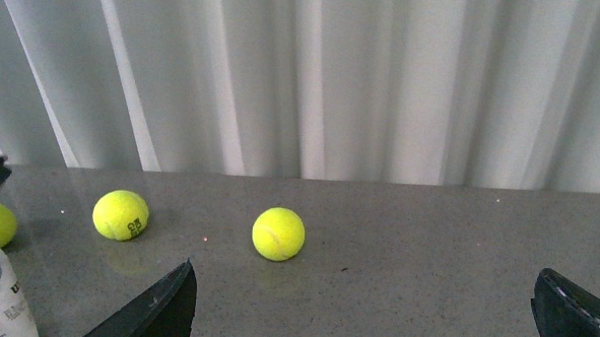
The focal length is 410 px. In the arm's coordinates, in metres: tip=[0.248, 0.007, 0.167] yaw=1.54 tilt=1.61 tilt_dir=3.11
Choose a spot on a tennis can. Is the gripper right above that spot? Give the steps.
Tennis can: at (15, 328)
Going straight down, the gripper lands: below the picture
Error right in the picture ≈ -0.293 m
Error up in the picture ≈ 0.177 m
Picture right, in the arm's axes = (cos(yaw), sin(yaw)) = (cos(1.54), sin(1.54)) = (0.031, 1.000)
Picture up, in the arm's axes = (-sin(yaw), cos(yaw)) = (-1.000, 0.031)
Move = error right · picture right + error up · picture up = -0.293 · (0.031, 1.000) + 0.177 · (-1.000, 0.031) = (-0.186, -0.288) m
New position = tip + move = (0.248, 0.007) + (-0.186, -0.288) = (0.062, -0.281) m
Distance to move = √((-0.186)² + (-0.288)²) = 0.343 m
Lined up (within 0.02 m)? 0.343 ≥ 0.02, so no
